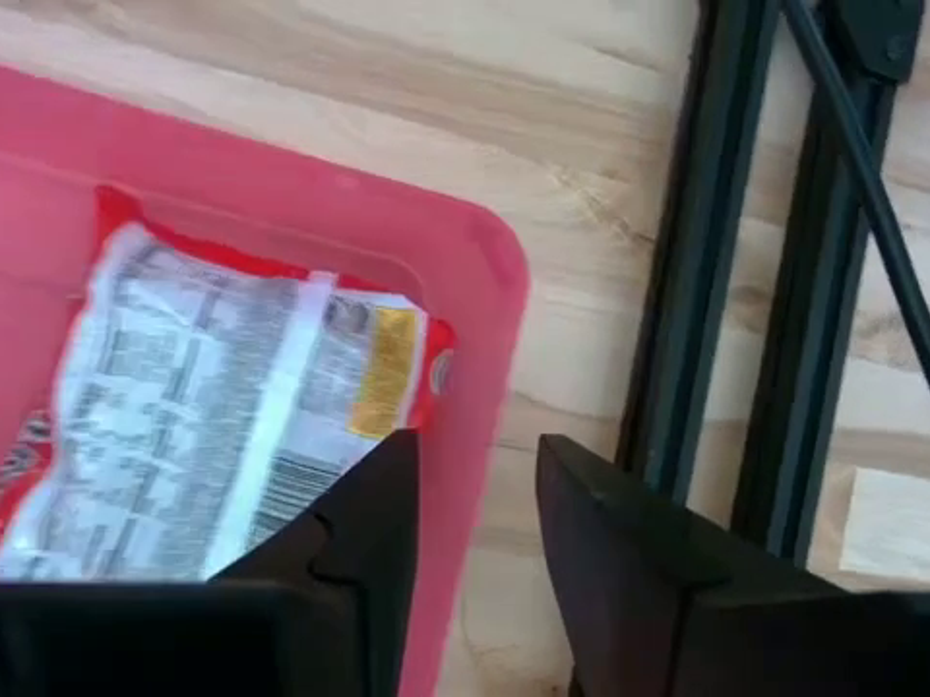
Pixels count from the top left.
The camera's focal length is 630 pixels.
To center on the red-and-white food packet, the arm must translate left.
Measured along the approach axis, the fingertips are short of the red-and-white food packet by 7 cm.
